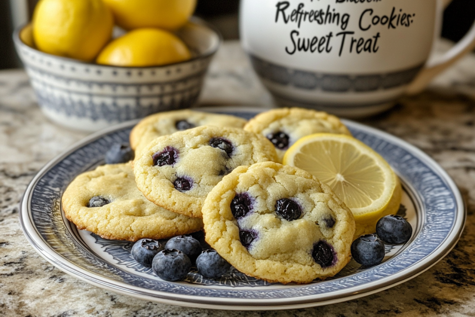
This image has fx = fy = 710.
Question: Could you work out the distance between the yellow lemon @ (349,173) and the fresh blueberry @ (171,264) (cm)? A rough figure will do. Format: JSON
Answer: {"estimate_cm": 12}

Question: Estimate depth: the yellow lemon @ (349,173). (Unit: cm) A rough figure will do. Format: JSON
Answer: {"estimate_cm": 38}

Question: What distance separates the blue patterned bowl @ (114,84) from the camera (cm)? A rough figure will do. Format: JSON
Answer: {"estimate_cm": 46}

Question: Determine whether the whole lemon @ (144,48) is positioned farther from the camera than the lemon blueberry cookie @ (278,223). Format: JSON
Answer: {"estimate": true}

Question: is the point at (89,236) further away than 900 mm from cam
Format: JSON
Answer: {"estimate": false}

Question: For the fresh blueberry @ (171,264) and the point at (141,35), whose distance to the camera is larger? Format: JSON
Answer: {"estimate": "point at (141,35)"}

